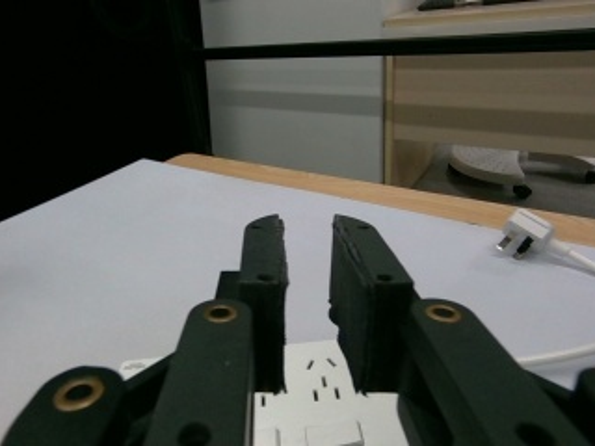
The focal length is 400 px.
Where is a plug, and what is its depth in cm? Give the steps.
Pixel: (527, 229)
Opposite edges: (515, 257), (536, 216)
Size in pixels = sqrt((536 - 515)^2 + (257 - 216)^2) = 46 px
Physical size ≈ 4.1 cm
Distance = focal length * physical size / size in pixels = 400 * 4.1 / 46 = 35.7 cm
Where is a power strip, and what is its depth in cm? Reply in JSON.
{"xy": [318, 413], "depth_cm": 22.6}
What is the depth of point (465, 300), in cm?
32.4
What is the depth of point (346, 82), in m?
1.507
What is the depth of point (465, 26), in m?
1.218
